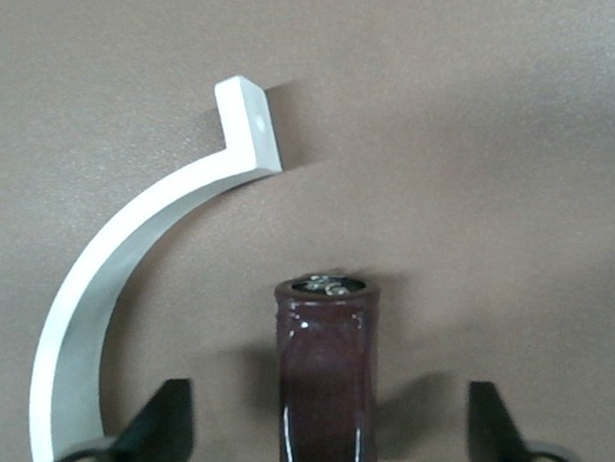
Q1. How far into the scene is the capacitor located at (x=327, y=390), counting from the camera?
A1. about 146 millimeters

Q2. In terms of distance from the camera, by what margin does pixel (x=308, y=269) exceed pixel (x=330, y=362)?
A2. about 24 millimeters

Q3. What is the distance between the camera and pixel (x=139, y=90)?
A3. about 169 millimeters

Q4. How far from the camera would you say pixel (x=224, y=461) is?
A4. about 182 millimeters

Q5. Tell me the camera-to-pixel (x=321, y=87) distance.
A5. about 160 millimeters

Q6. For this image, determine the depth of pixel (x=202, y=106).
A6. about 167 millimeters

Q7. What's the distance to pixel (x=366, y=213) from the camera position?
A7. about 163 millimeters

